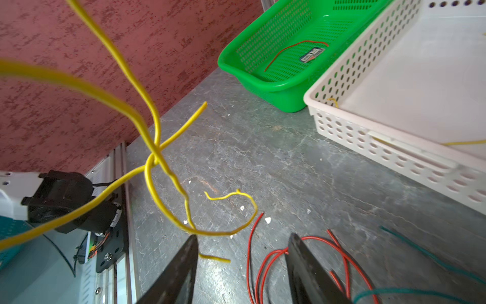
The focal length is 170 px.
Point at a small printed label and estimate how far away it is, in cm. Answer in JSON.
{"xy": [312, 52], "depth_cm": 41.5}
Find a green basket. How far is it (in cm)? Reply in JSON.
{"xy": [331, 21], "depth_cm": 45.5}
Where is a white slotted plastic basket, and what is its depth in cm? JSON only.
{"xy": [412, 100], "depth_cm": 25.4}
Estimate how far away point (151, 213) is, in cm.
37.0
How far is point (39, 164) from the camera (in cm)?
53.2
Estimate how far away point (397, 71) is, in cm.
29.1
